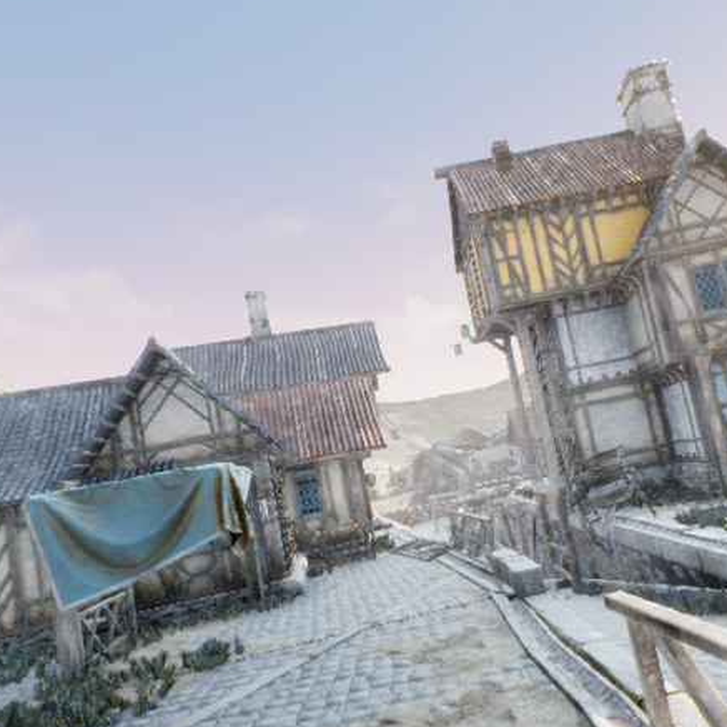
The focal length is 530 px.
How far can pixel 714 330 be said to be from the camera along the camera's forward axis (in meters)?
14.5

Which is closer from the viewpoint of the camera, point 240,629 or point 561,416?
point 240,629

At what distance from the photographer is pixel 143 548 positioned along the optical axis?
28.8ft

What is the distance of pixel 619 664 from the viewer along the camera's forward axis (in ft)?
15.3

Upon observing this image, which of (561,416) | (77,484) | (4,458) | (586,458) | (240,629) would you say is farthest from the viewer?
(561,416)

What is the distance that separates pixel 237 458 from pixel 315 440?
215 inches

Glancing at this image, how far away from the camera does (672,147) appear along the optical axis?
18875 millimetres

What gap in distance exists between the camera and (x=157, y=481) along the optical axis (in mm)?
9370

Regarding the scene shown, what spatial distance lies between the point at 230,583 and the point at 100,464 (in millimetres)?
4136

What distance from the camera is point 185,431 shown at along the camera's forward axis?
1317 centimetres

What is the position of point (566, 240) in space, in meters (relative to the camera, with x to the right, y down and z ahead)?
(6.57, -3.88, 17.27)

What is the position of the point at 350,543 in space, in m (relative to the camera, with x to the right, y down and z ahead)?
(-0.42, 5.96, 17.01)

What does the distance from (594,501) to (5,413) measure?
15.8 meters

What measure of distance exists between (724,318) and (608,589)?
827 centimetres

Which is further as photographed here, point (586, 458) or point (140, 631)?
point (586, 458)

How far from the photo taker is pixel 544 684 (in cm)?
489

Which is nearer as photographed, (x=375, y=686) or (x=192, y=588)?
(x=375, y=686)

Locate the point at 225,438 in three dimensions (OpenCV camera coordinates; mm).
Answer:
(-3354, 1903, 13212)

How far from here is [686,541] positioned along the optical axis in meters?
9.46

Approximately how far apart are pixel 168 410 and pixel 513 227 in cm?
1185

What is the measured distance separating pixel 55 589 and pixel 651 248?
16.4m

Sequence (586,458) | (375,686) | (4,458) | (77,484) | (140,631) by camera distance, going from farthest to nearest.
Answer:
1. (586,458)
2. (4,458)
3. (77,484)
4. (140,631)
5. (375,686)

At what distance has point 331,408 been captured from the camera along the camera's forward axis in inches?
770
